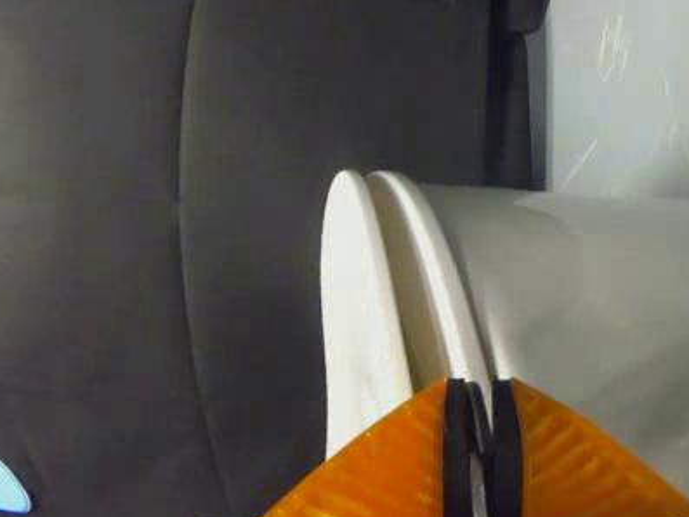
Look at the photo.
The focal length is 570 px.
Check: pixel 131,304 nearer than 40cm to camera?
no
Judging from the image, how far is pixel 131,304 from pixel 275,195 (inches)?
about 10.4in
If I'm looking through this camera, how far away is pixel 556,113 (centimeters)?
about 74.6cm
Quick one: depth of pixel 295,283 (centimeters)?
about 75.9cm
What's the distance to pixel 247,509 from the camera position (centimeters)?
about 90.9cm
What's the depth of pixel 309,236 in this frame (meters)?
about 0.740m
